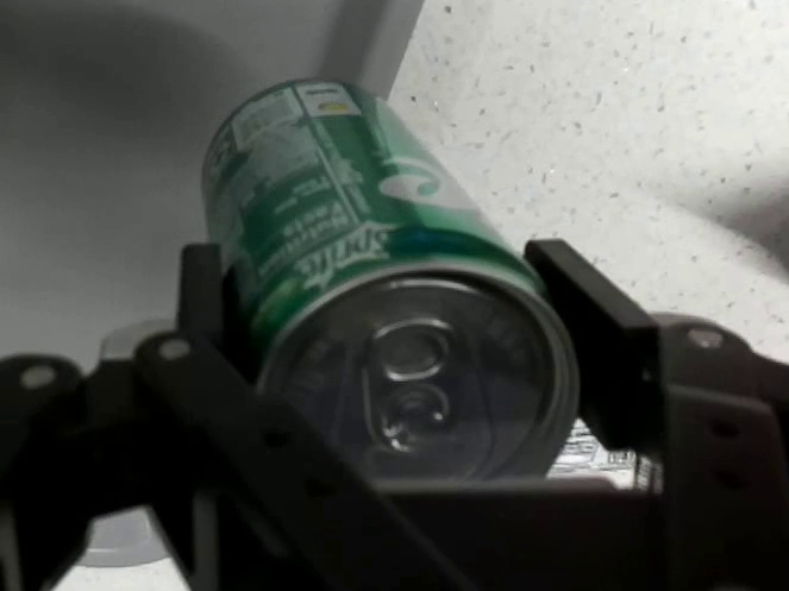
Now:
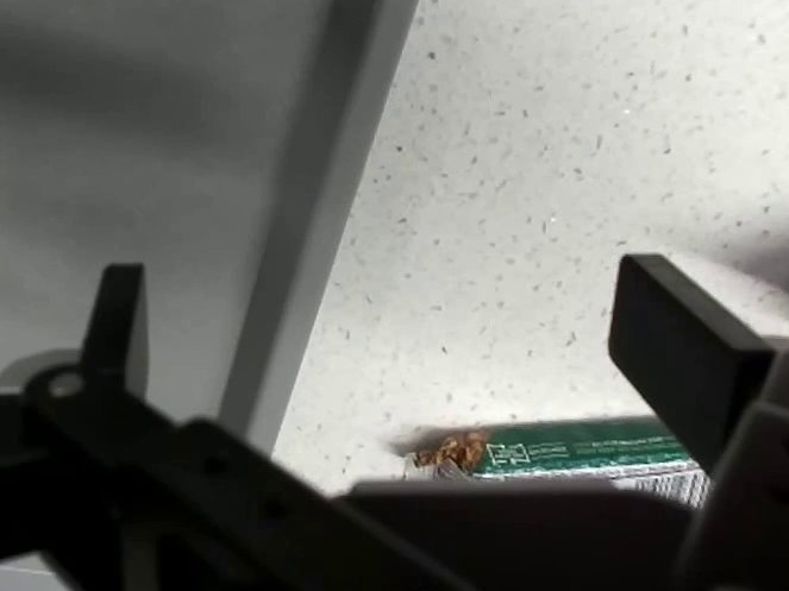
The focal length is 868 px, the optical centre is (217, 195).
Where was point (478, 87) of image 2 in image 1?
[490, 41]
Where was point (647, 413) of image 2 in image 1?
hidden
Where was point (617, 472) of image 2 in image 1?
hidden
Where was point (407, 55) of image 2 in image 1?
[425, 8]
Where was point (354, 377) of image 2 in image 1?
hidden
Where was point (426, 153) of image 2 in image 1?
[438, 103]
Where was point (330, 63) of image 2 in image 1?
[353, 12]
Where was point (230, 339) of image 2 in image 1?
hidden
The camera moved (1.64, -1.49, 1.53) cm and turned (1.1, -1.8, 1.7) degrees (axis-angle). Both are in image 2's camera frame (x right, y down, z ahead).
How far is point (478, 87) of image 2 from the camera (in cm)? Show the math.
In image 1: (490, 41)
Lens distortion: small
Corrected for the turn = (490, 41) rotated by (-1.1, 1.8, -1.7) degrees = (515, 48)
Shift in y = 48 - 87 = -39 px
Pixels from centre = 48 - 195 = -147 px
Depth = (focal length * move down - pixels from centre * move ahead) / shift = (868 * (-1.49) - (-147) * 1.53) / (-39) = (-1293.32 - (-224.91)) / (-39) = -1068.41 / (-39) = 27.4 cm
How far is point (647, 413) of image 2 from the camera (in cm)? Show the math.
In image 1: hidden, so can't triangulate
Depth: about 33.3 cm
